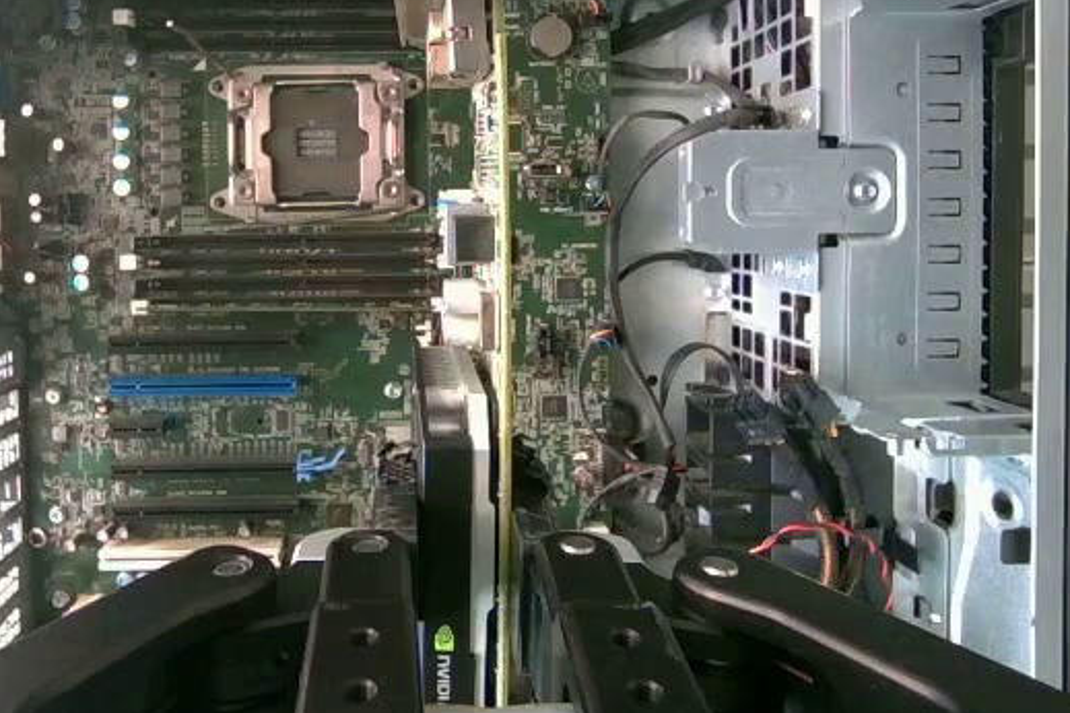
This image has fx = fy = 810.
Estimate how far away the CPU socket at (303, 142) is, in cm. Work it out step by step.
Physical size ≈ 8.4 cm
Edges: (230, 144), (406, 141)
Size in the image = sqrt((406 - 230)^2 + (144 - 141)^2) = 176 px
Depth = focal length * physical size / size in the image = 810 * 8.4 / 176 = 38.7 cm
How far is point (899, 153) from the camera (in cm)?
32.3
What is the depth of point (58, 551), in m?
0.395
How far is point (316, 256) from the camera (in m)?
0.391
